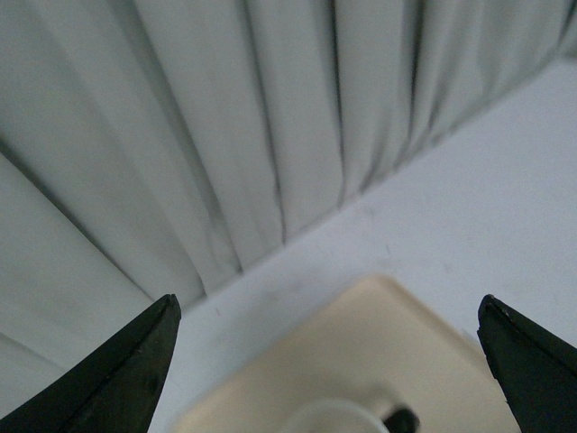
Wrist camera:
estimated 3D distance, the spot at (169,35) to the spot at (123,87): 5.0 cm
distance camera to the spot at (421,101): 45.8 cm
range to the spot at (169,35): 25.0 cm
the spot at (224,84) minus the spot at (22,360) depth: -4.9 cm
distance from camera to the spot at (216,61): 27.8 cm
